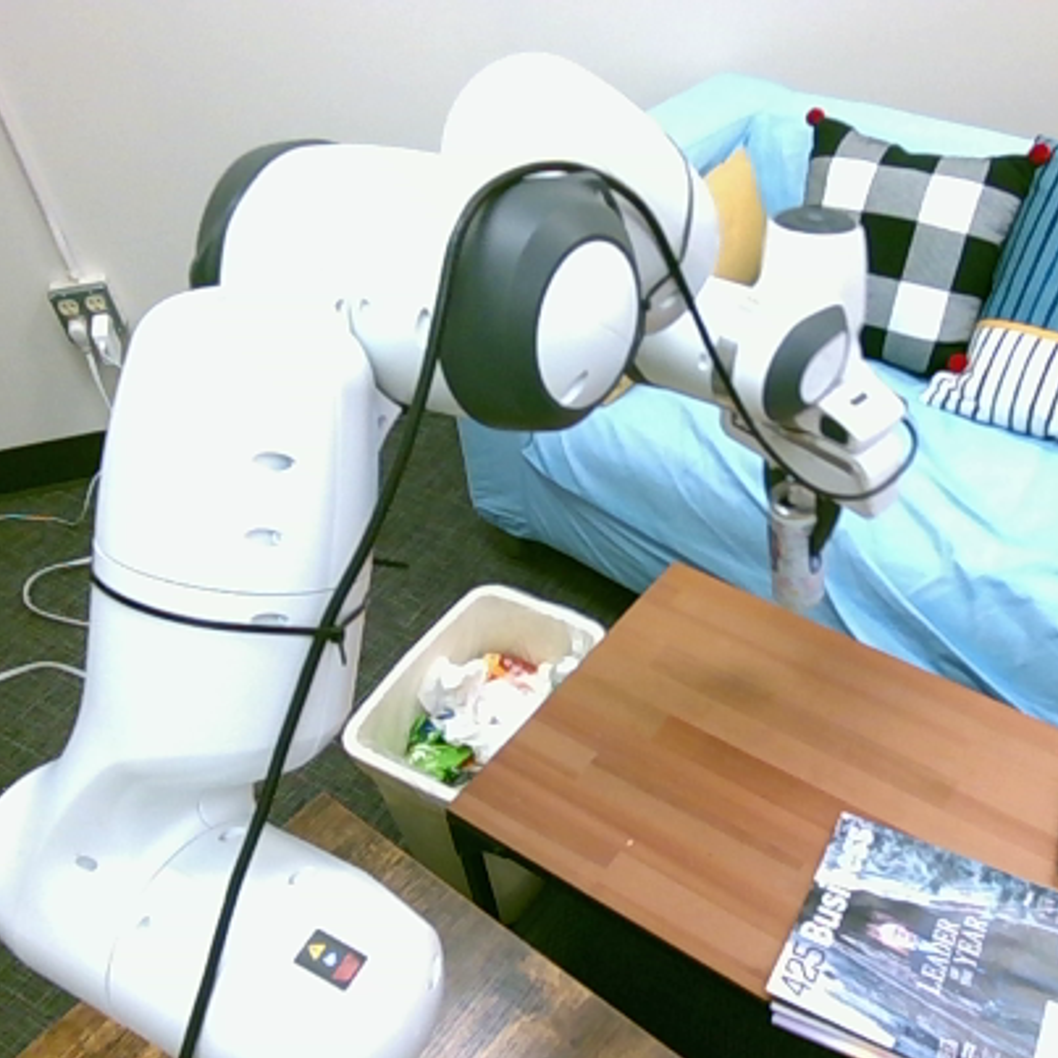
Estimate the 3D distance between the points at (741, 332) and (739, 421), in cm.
23.8
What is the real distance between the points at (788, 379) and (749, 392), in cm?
3.2
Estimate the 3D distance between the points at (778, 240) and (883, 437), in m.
0.198
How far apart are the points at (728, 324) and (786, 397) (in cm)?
7.1
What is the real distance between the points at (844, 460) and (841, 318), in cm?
15.5
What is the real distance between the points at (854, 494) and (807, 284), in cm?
21.5
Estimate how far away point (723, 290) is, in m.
0.797
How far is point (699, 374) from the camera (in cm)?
80.2
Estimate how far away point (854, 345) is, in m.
0.878
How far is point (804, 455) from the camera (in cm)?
95.6
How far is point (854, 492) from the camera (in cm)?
92.7
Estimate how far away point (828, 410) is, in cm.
87.5
